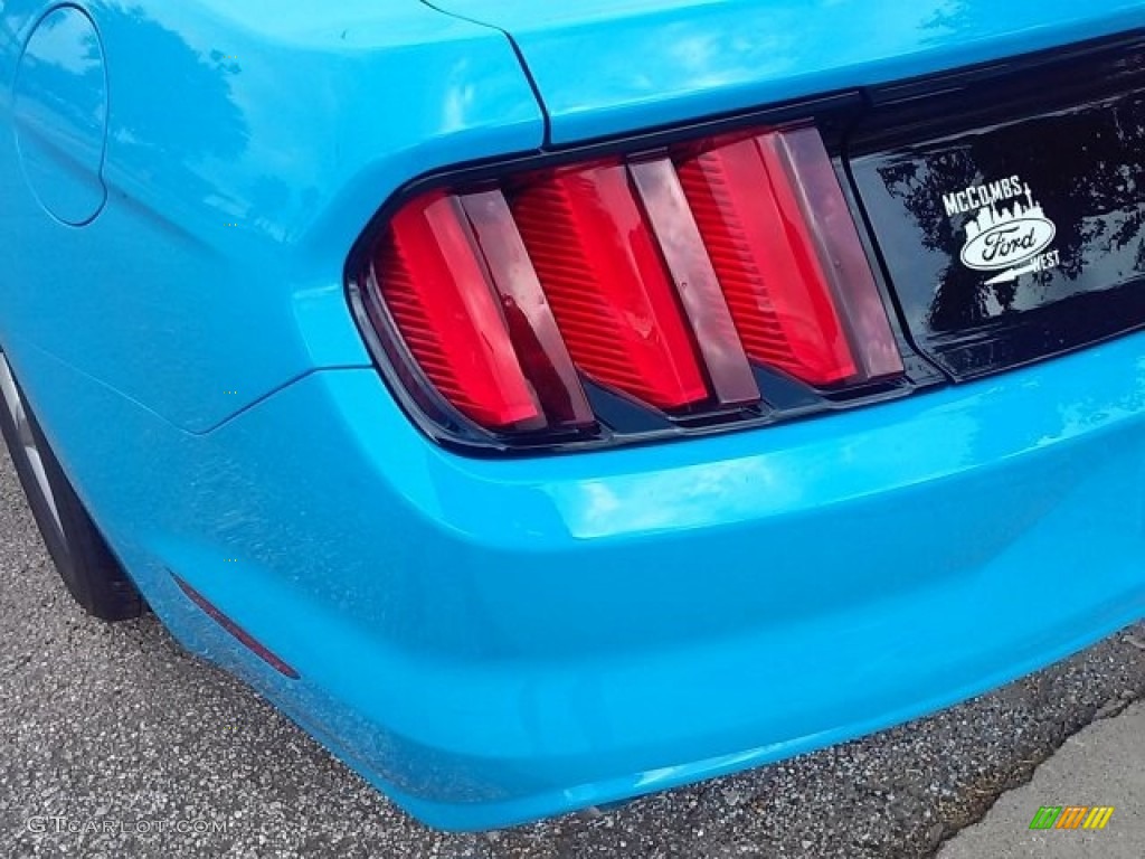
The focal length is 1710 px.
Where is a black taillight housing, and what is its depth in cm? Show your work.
Position in the image: (628, 292)
Opposite edges: (359, 311), (876, 279)
Apparent size = sqrt((876 - 359)^2 + (311 - 279)^2) = 518 px
Real size: about 38.2 cm
Depth = focal length * real size / apparent size = 1710 * 38.2 / 518 = 126.1 cm
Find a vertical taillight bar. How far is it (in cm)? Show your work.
Position in the image: (836, 245)
Opposite edges: (791, 129), (889, 374)
Apparent size = sqrt((889 - 791)^2 + (374 - 129)^2) = 264 px
Real size: about 19.8 cm
Depth = focal length * real size / apparent size = 1710 * 19.8 / 264 = 128.2 cm
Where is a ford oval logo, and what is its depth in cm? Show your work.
Position in the image: (1009, 243)
Opposite edges: (962, 258), (1054, 227)
Apparent size = sqrt((1054 - 962)^2 + (258 - 227)^2) = 97 px
Real size: about 7.7 cm
Depth = focal length * real size / apparent size = 1710 * 7.7 / 97 = 135.7 cm
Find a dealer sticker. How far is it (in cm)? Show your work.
Position in the image: (1003, 229)
Opposite edges: (963, 189), (1044, 270)
Apparent size = sqrt((1044 - 963)^2 + (270 - 189)^2) = 115 px
Real size: about 9.0 cm
Depth = focal length * real size / apparent size = 1710 * 9.0 / 115 = 133.8 cm
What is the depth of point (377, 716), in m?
1.369
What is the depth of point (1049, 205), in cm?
135.2
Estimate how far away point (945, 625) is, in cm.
140.2
